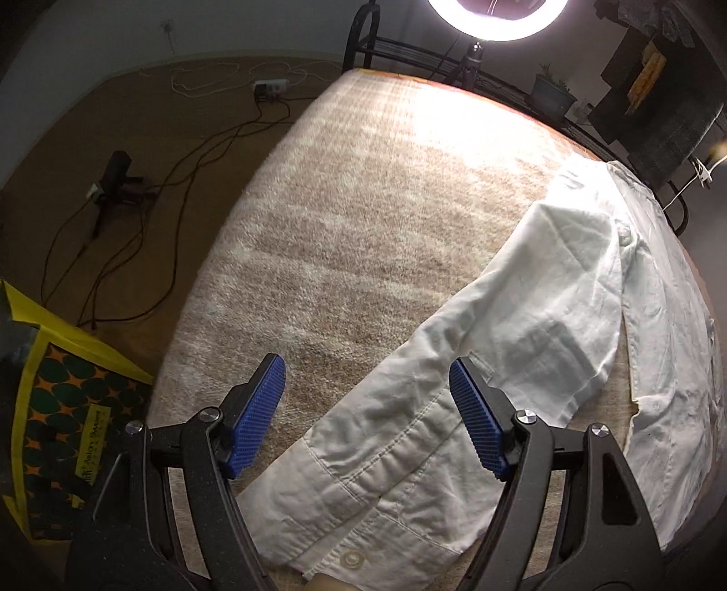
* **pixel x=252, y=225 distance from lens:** 17 cm.
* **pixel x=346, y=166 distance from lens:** 20 cm.
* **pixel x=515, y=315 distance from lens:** 15 cm.
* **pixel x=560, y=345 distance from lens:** 14 cm.
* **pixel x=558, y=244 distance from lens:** 16 cm.
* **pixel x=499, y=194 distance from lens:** 21 cm.
